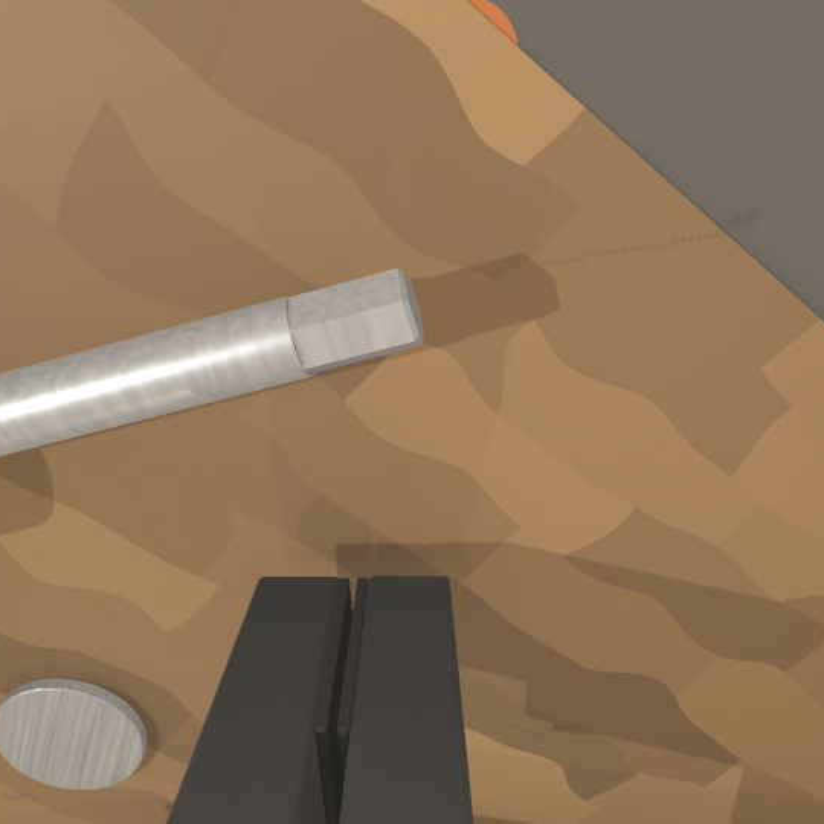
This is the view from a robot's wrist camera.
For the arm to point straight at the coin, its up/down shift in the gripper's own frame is 0.025 m down.
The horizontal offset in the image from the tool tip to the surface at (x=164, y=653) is 0.027 m left.
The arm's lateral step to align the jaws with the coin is 0.041 m left.
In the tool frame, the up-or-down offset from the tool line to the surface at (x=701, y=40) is 0.060 m up.
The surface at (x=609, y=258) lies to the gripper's right.
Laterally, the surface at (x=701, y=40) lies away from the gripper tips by 0.032 m right.
